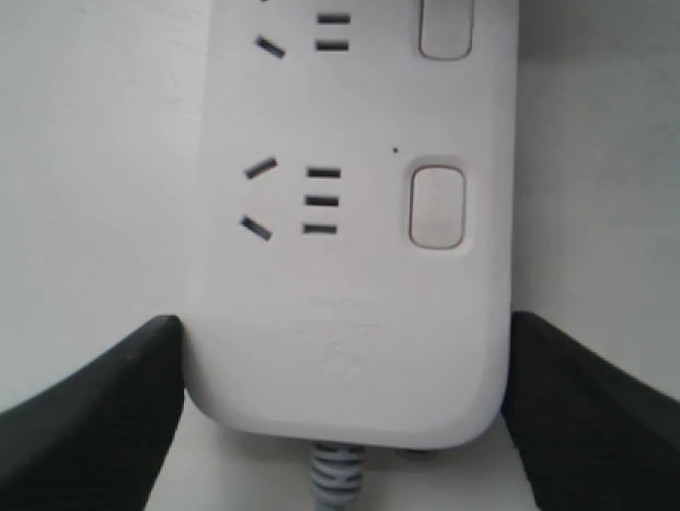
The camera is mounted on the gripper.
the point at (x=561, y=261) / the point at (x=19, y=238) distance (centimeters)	15
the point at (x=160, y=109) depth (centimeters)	15
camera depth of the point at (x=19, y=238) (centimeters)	15
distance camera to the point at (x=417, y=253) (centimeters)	11
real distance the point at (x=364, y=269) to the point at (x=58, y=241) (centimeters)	9
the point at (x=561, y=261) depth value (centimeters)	14
